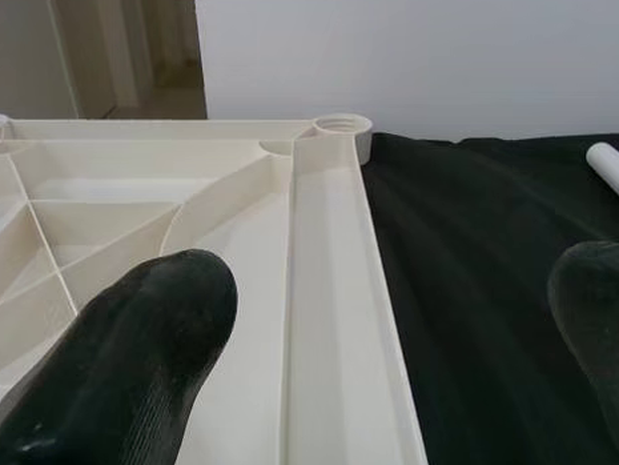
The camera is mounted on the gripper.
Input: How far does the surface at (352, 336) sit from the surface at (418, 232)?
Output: 0.151 metres.
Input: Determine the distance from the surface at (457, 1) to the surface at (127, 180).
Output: 0.334 metres.
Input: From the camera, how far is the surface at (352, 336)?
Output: 0.241 metres.
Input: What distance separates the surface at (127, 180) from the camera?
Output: 0.434 metres.
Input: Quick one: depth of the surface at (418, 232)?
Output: 0.372 metres.
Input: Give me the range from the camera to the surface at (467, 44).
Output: 0.512 metres.
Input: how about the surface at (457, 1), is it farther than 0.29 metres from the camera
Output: Yes.
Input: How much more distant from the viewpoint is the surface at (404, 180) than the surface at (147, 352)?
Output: 0.383 metres.
